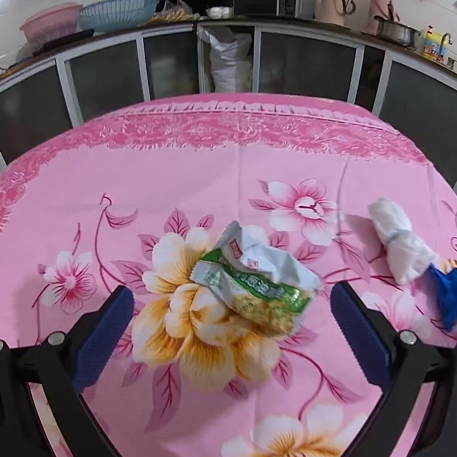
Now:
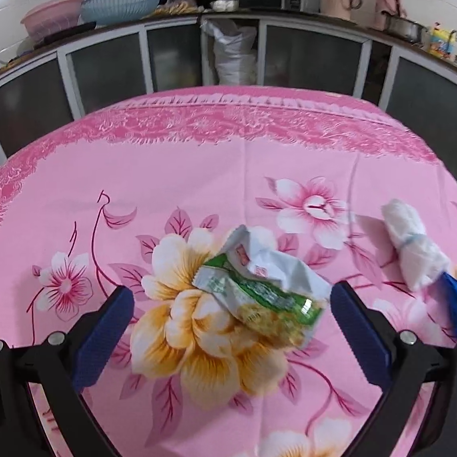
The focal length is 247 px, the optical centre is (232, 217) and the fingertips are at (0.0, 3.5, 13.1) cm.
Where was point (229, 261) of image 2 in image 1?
[224, 255]
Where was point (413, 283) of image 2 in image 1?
[400, 276]
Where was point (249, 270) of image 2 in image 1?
[241, 262]
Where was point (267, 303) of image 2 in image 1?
[259, 294]
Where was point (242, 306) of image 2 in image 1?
[236, 297]
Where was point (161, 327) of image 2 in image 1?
[160, 318]
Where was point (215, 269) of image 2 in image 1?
[211, 264]
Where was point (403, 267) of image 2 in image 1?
[390, 261]
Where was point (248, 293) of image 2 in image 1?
[241, 285]
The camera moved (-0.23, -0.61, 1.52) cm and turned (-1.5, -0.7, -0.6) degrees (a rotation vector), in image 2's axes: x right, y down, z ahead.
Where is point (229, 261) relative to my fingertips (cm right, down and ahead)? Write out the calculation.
In image 1: (224, 255)
Lens distortion: small
Corrected for the turn = (224, 255) rotated by (1.5, 0.7, 0.6) degrees = (227, 248)
Parallax in y = 248 - 261 = -13 px
Pixels from centre = 248 - 217 = 31 px
Depth = (focal length * move down - pixels from centre * move ahead) / parallax = (247 * (-0.61) - 31 * 1.52) / (-13) = (-150.67 - 47.12) / (-13) = -197.79 / (-13) = 15.2 cm
Right of the camera = (x - centre x) * depth / focal length = (229 - 232) * 15.2 / 247 = -0.2 cm
Down from the camera = (y - centre y) * depth / focal length = (261 - 217) * 15.2 / 247 = 2.7 cm
Offset = (right, down, depth) - fingertips = (-0.2, 2.7, 15.2) - (0.0, 3.5, 13.1) = (-0.2, -0.8, 2.1) cm
If I closed now, would that point be between the fingertips? no
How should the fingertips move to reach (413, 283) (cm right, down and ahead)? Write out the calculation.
In image 1: (400, 276)
Lens distortion: too large to triangulate
Depth by eye ≈ 16.0 cm
Right of the camera ≈ 15.2 cm
Down from the camera ≈ 5.5 cm
Offset = (right, down, depth) - fingertips = (15.2, 5.5, 16.0) - (0.0, 3.5, 13.1) = (15.2, 2.0, 2.9) cm
If I closed now, would that point be between the fingertips? no
